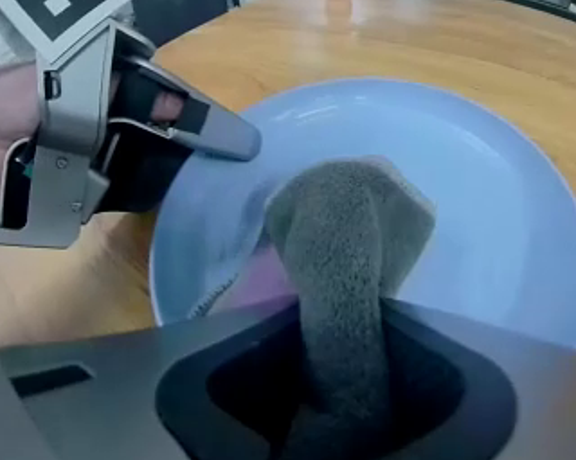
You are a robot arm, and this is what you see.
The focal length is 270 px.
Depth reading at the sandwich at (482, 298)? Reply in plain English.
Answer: I don't see a sandwich.
Say the depth of pixel (310, 284). Reply in plain English.
Answer: The z-distance from the camera to pixel (310, 284) is 9.1 cm.
Point to any cloth, then give the depth in cm.
Answer: (342, 230), 9.1 cm
